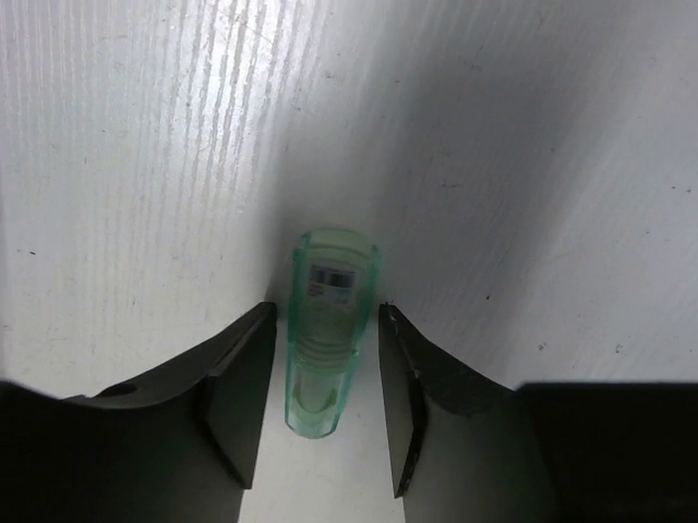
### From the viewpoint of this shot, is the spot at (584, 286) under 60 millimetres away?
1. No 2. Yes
1

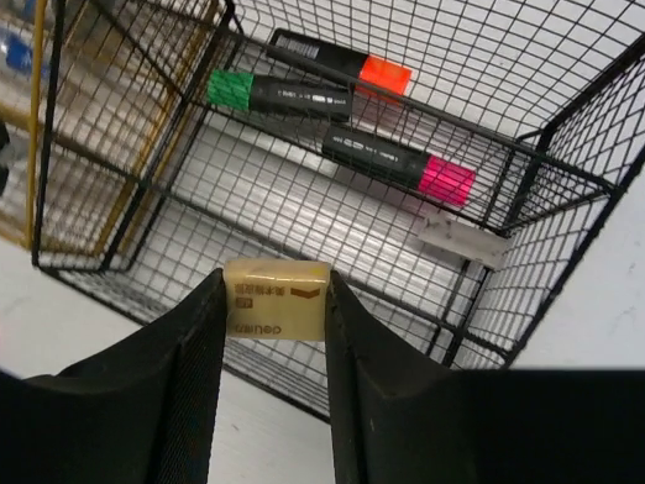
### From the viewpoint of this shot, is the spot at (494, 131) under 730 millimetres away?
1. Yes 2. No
1

